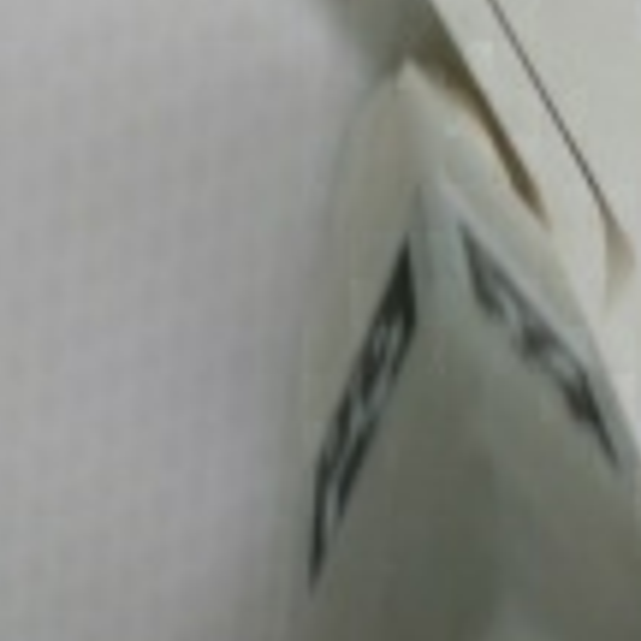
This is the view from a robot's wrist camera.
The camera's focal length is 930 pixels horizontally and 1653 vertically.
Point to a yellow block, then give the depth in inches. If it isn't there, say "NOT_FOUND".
NOT_FOUND

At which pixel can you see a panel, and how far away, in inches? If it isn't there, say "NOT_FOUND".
<50, 198>, 7 inches

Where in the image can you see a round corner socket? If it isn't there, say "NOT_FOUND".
NOT_FOUND

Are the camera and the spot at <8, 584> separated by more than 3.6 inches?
Yes

